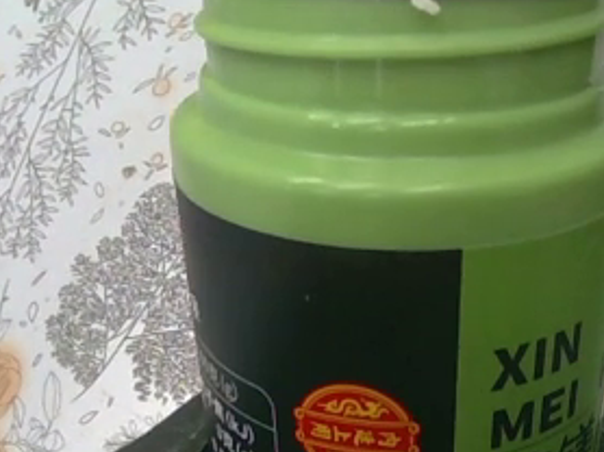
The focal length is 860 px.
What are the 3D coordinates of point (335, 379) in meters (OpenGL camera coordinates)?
(0.003, -0.014, -0.080)

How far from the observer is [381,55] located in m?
0.07

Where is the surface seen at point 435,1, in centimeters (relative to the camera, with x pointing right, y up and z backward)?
(1.1, 1.8, -6.8)

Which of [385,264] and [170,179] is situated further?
[170,179]

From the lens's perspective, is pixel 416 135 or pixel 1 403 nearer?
pixel 416 135

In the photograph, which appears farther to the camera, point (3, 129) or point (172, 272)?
point (3, 129)

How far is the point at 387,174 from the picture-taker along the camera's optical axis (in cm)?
7.2

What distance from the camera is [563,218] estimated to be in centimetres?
7.4

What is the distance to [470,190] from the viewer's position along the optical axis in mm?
71

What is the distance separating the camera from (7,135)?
422mm

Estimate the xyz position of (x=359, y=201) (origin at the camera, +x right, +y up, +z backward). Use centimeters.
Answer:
(0.5, 0.2, -7.2)

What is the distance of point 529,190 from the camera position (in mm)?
72

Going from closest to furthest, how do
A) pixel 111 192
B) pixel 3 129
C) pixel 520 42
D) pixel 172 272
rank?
1. pixel 520 42
2. pixel 172 272
3. pixel 111 192
4. pixel 3 129

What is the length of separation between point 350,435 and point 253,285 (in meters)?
0.02

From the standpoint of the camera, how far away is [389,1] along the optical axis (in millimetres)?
69

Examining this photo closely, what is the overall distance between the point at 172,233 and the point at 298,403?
0.29 meters

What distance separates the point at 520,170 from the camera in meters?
0.07

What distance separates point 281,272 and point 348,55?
0.02 m

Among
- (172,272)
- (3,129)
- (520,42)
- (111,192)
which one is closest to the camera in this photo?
(520,42)

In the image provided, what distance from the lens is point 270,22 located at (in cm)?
7.4

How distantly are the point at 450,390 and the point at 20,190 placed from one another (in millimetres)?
359

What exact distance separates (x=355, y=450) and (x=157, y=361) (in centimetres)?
27.8

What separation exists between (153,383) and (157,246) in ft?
0.19
